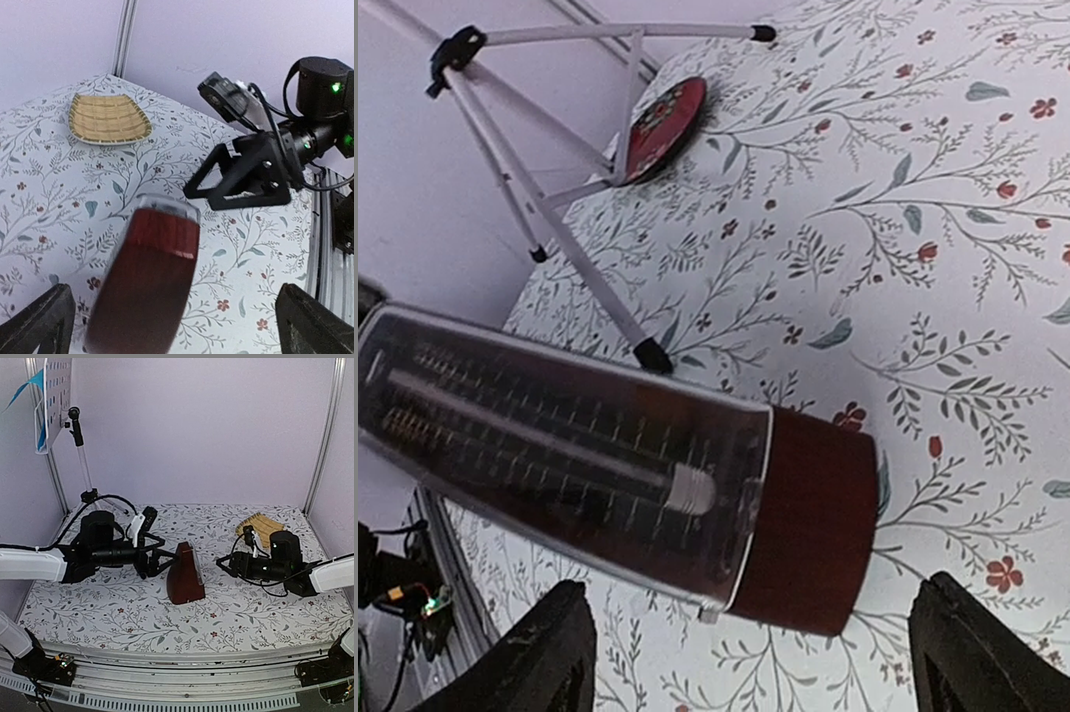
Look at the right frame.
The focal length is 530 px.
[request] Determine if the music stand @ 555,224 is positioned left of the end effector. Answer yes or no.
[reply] Yes.
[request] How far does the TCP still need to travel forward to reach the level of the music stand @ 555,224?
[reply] 29.1 cm.
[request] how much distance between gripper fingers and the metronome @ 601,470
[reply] 7.7 cm.
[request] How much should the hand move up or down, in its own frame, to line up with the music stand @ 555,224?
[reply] 0.6 cm up.
